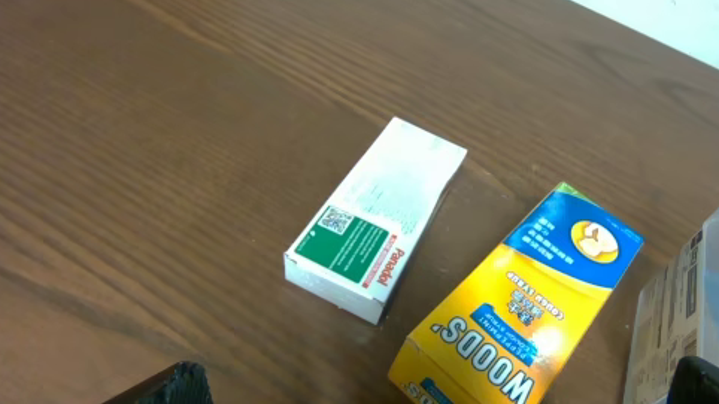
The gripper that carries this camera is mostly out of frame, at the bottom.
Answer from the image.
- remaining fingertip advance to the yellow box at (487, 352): 8.2 centimetres
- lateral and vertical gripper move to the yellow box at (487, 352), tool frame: 2.4 centimetres right, 6.6 centimetres down
